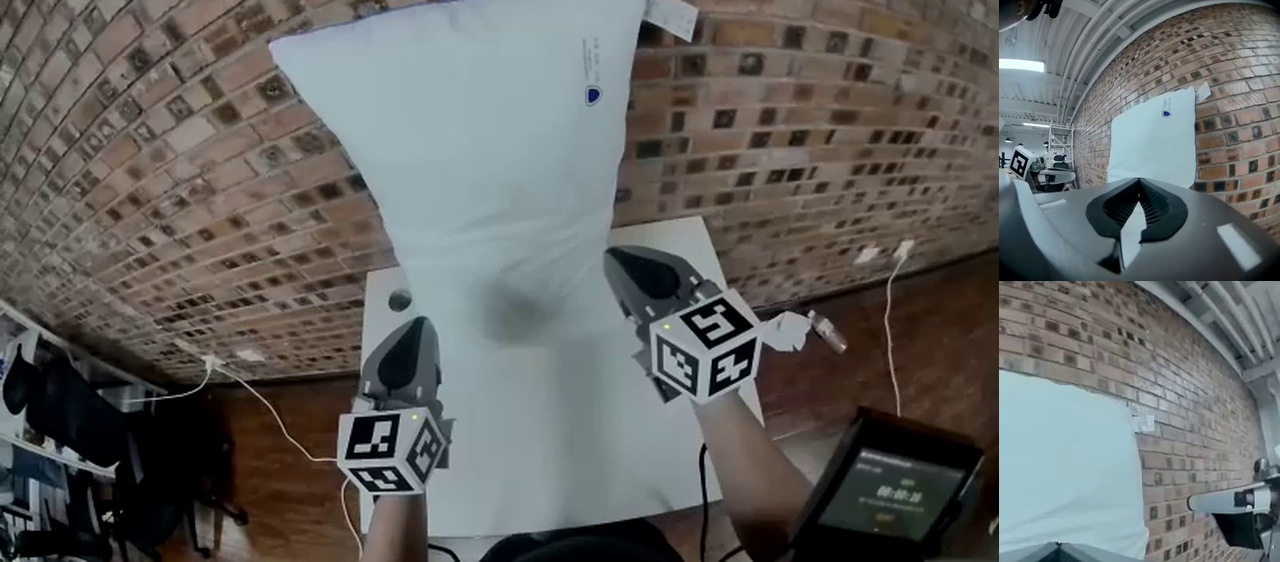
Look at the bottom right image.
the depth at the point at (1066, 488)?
About 0.272 meters.
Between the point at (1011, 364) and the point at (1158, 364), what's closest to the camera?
Closer: the point at (1011, 364)
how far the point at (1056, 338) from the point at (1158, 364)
Just about 0.516 meters.
